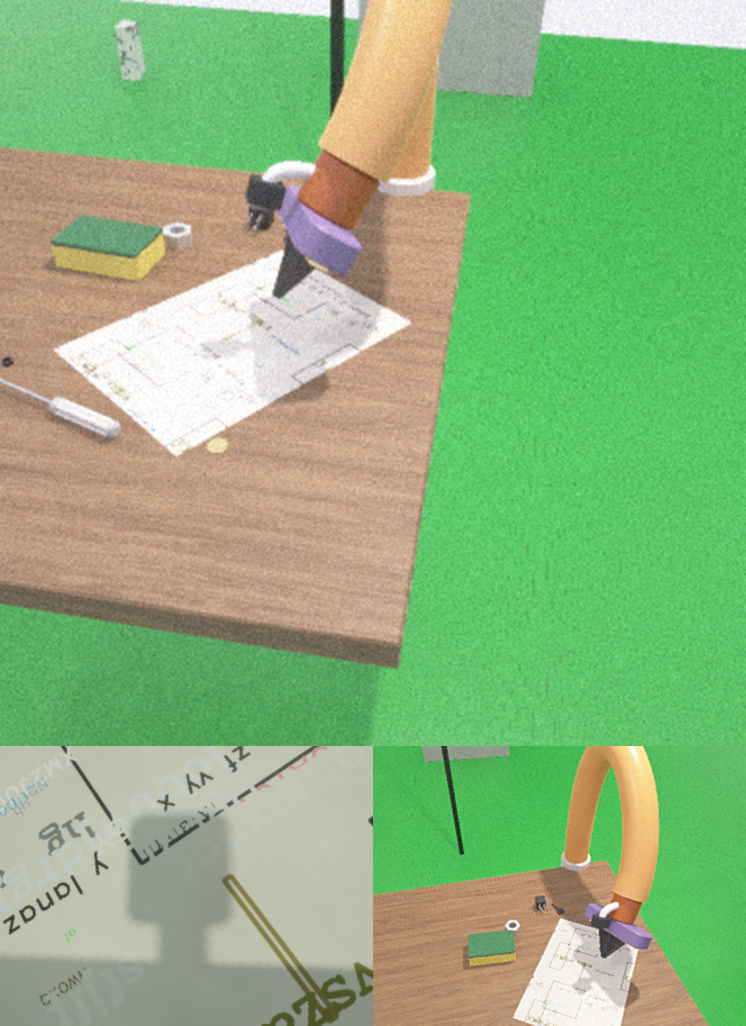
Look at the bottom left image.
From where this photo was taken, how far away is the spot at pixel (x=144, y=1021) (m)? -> 0.138 meters or so.
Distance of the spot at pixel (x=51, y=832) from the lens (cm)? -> 16.3 centimeters.
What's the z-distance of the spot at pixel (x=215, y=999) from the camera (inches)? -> Its depth is about 5.4 inches.
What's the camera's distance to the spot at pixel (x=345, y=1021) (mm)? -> Maybe 131 millimeters.
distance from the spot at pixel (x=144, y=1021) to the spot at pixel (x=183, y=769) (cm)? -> 8.7 centimeters
